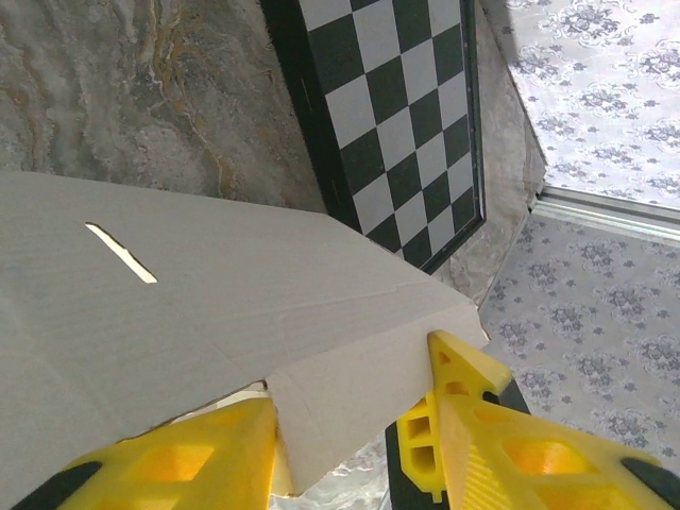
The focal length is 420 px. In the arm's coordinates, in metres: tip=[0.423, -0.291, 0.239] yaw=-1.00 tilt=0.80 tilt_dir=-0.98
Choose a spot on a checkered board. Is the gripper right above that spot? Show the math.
Checkered board: at (388, 57)
Going straight down, the gripper lands at: (74, 205)
Gap right in the picture: about 0.213 m
Gap up in the picture: about 0.075 m
Picture right, in the arm's axes = (cos(yaw), sin(yaw)) = (cos(-1.00), sin(-1.00)) = (0.540, -0.841)
Picture up, in the arm's axes = (-sin(yaw), cos(yaw)) = (0.841, 0.540)
Move = gap right * picture right + gap up * picture up = 0.213 * (0.540, -0.841) + 0.075 * (0.841, 0.540) = (0.178, -0.139) m
New position = tip + move = (0.423, -0.291) + (0.178, -0.139) = (0.601, -0.430) m
Distance to move = sqrt(0.178^2 + (-0.139)^2) = 0.226 m
Lined up (within 0.02 m)? 0.226 >= 0.02, so no
